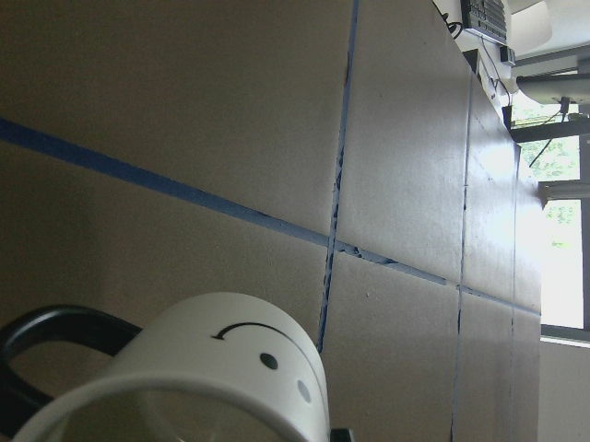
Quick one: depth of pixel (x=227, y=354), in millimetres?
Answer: ~122 millimetres
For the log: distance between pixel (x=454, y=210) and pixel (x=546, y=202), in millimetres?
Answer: ~880 millimetres
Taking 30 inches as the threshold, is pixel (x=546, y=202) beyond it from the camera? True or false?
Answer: true
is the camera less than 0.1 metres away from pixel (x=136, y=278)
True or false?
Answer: false
